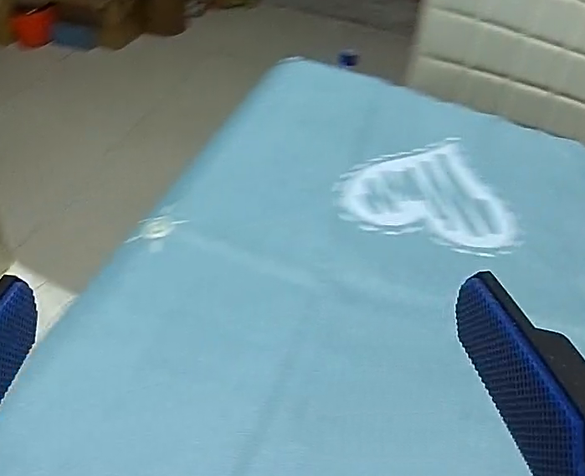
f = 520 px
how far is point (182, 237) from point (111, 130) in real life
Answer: about 1437 mm
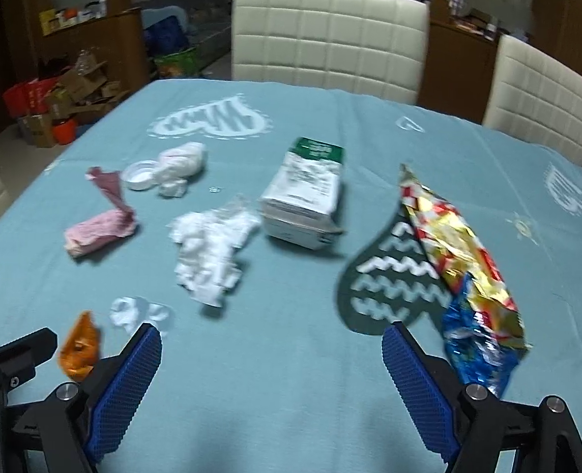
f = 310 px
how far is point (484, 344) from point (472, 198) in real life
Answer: about 207 mm
